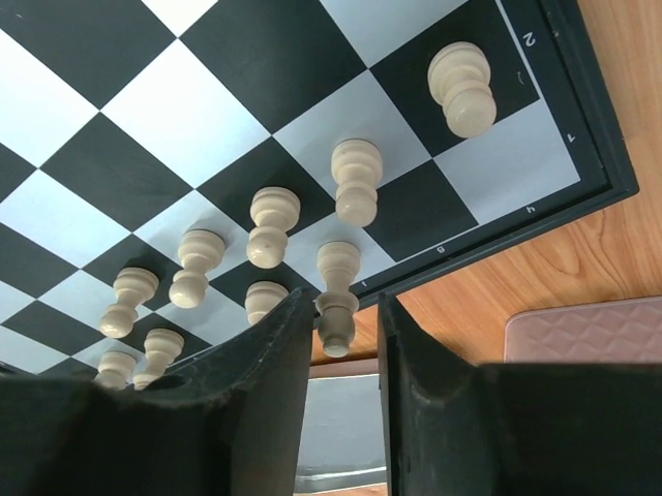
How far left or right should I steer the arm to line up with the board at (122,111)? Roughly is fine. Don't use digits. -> Left: six centimetres
